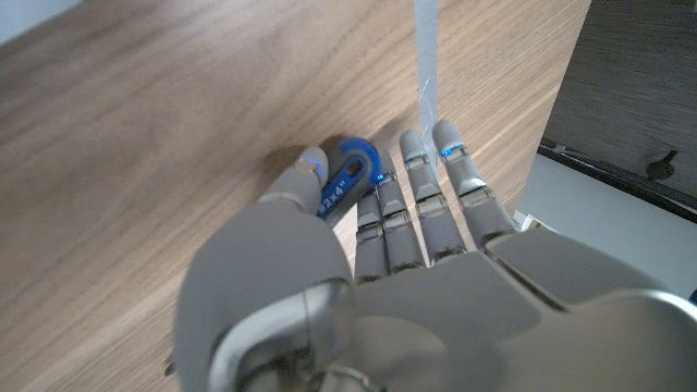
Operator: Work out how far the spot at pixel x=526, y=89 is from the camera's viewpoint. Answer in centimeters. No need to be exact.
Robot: 27 centimeters
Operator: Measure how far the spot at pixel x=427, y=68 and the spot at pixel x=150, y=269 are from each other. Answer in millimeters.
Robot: 215 millimeters
